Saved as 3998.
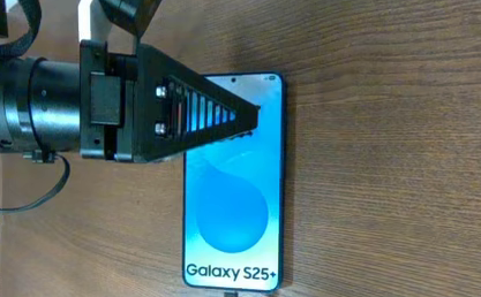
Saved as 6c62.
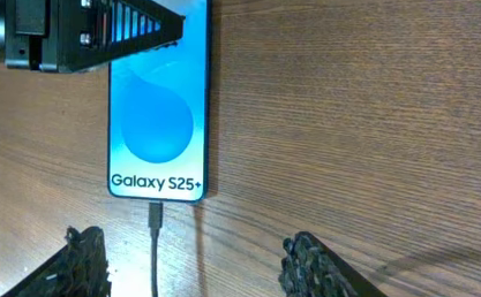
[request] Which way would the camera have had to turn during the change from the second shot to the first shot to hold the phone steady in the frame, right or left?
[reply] right
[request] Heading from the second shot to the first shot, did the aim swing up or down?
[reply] up
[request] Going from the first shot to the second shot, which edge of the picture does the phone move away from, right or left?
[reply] right
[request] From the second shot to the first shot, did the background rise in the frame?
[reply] no
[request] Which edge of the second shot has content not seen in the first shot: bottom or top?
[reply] bottom
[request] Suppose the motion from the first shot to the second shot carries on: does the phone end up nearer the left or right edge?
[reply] left
